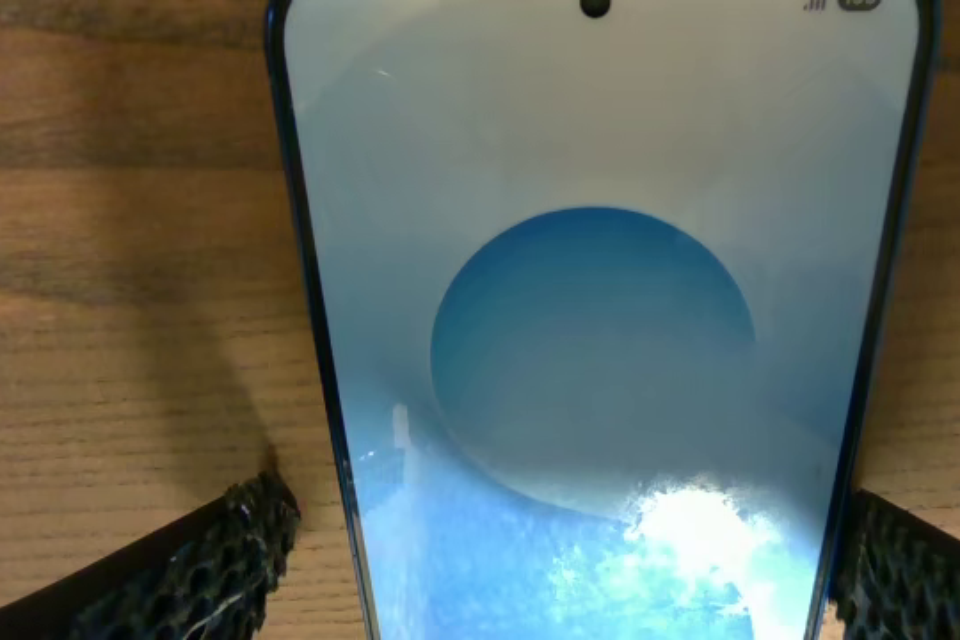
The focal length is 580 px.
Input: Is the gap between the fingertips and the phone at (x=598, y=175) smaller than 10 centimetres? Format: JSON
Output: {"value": true}
